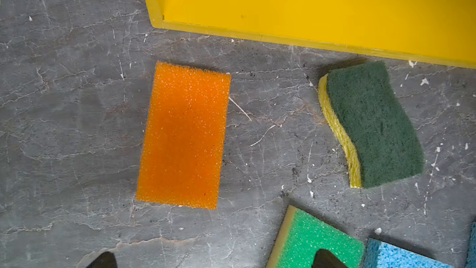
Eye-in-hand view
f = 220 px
Lining my fingers up with the orange sponge takes a sideways move of 1.1 inches to the left.
